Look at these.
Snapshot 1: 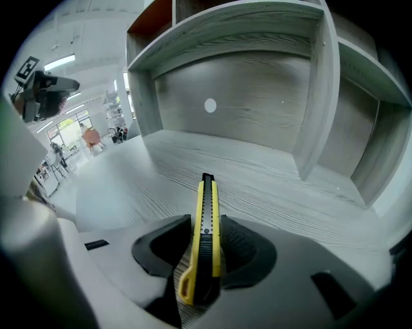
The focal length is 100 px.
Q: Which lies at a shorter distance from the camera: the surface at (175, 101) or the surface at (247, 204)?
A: the surface at (247, 204)
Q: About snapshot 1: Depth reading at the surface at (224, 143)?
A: 0.288 metres
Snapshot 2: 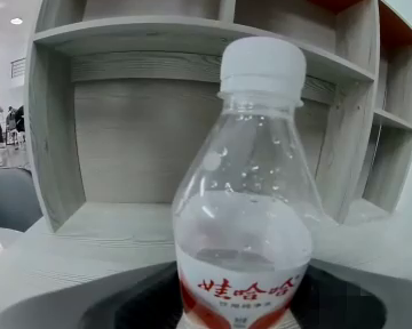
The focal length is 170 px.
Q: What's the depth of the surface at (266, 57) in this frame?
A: 0.055 metres
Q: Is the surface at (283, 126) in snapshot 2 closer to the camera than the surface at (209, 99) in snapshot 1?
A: yep
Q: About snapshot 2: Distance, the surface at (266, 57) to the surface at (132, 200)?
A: 0.432 metres
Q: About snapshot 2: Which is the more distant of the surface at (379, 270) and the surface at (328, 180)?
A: the surface at (328, 180)
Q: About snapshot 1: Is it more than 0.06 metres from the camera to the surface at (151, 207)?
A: yep
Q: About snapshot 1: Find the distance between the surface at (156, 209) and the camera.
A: 0.122 metres
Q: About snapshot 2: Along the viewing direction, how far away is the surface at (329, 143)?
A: 0.370 metres
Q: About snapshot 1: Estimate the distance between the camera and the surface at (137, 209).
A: 0.120 metres
